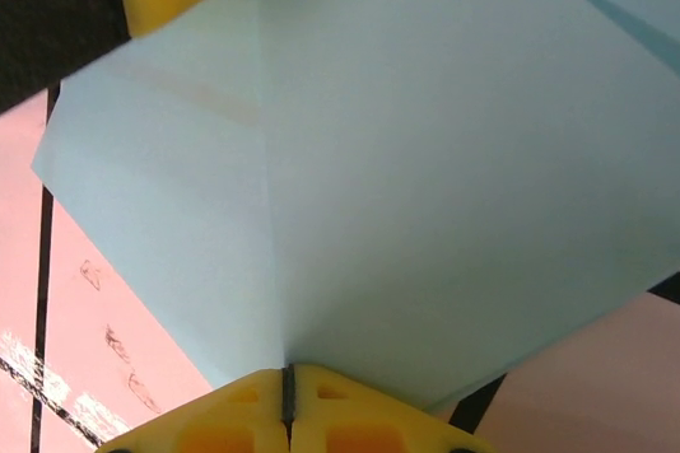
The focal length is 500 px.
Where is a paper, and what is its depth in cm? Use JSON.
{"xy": [390, 167], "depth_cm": 7.5}
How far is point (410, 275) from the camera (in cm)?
7.8
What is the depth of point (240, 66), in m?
0.084
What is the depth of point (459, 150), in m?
0.070
